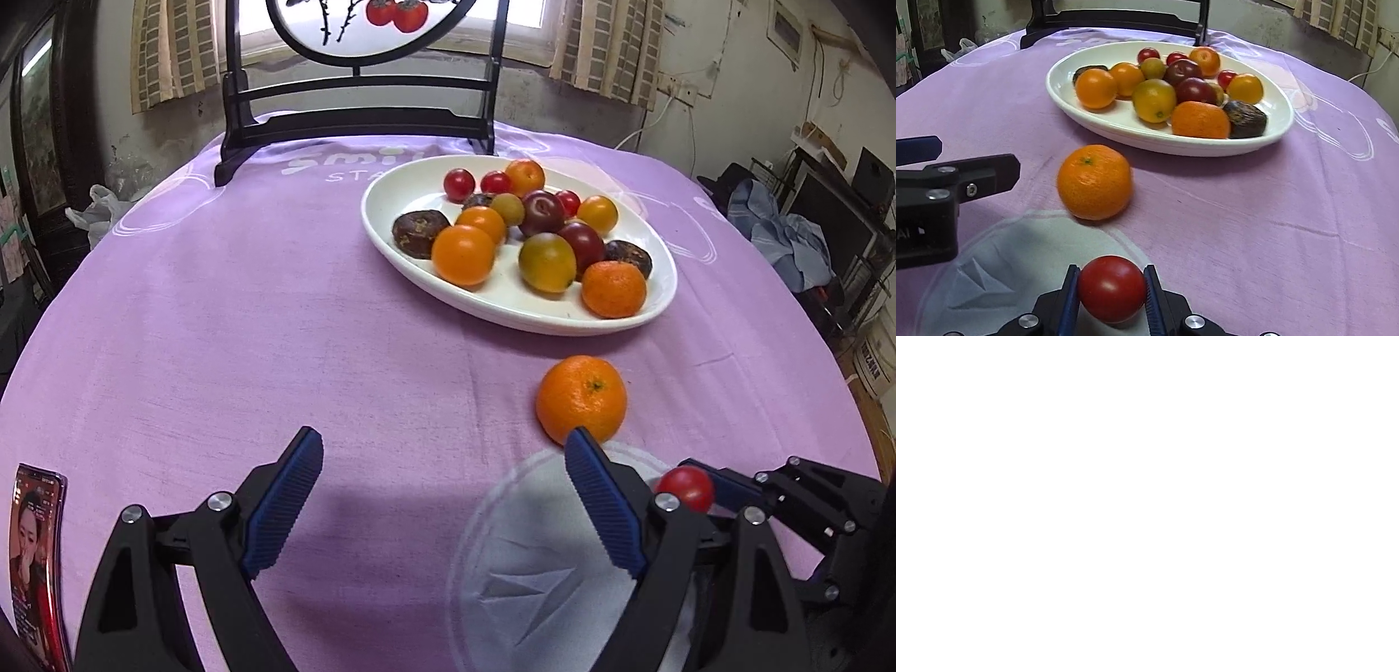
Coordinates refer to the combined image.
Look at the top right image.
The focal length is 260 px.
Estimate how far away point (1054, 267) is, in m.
0.142
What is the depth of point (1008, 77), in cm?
32.0
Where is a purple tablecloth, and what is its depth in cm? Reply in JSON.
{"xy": [1258, 236], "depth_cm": 15.0}
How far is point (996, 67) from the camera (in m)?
0.354
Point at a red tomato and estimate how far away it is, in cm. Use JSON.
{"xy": [1111, 288], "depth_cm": 10.0}
